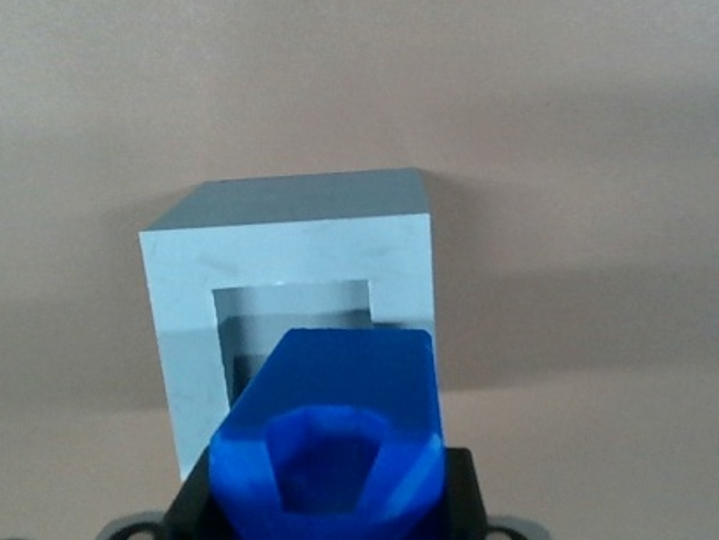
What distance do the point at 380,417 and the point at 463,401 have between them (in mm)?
175

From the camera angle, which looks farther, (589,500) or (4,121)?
(589,500)

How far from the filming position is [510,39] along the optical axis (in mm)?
260

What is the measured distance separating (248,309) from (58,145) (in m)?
0.119

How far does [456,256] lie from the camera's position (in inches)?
11.39

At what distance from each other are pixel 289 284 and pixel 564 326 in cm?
14.2

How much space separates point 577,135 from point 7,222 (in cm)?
24.1

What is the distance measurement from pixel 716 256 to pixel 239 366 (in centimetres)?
21.0

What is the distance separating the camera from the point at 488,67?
0.263 meters

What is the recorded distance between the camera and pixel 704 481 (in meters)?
0.326

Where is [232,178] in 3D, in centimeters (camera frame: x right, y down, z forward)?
(-5.2, -3.8, 27.9)

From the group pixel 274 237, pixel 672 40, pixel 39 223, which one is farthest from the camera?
pixel 39 223

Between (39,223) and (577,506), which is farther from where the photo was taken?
(577,506)

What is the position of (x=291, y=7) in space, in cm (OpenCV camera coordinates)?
(-2.6, -10.2, 25.7)

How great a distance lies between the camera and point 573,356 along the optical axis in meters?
0.304

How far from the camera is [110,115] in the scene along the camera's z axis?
0.271 meters

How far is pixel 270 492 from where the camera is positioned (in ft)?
0.426

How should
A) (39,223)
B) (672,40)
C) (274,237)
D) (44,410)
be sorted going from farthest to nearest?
(44,410) > (39,223) > (672,40) > (274,237)

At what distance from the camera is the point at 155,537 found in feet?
0.365

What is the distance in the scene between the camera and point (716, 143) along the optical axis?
0.272m

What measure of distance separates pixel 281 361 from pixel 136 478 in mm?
184

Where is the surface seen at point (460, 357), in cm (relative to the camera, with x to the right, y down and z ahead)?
(4.6, 4.0, 30.5)
